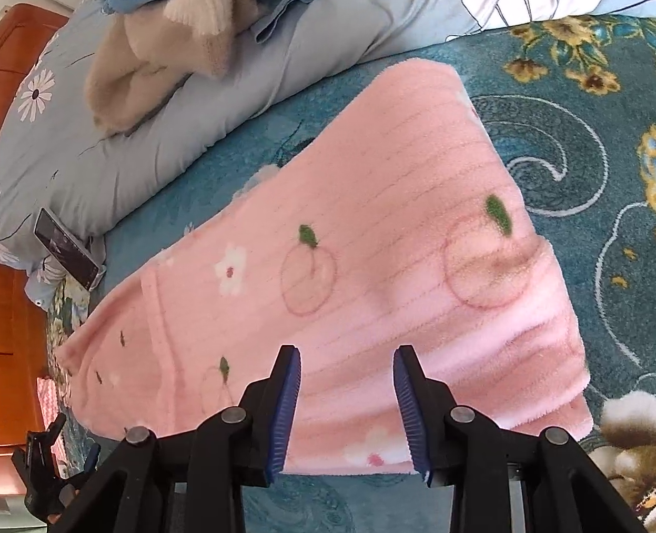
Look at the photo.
Question: how far away is the pink fleece garment @ (x=346, y=247) from the camera in this shot
Answer in centimeters. Just the number.
Answer: 15.6

Question: how far away is the surface at (x=537, y=334) from the camera in this shot
Answer in centimeters. Just the number.
Answer: 11.5

Question: how far away is the surface at (x=451, y=355) from the camera in this shot
Answer in centimeters. Just the number.
Answer: 12.4

Question: how far away is the surface at (x=73, y=283) from the camera in this shot
Answer in centimeters. Just the number.
Answer: 54.3

Question: how far away is the surface at (x=314, y=51) from the camera in this shot
Answer in centimeters. Just the number.
Answer: 22.0

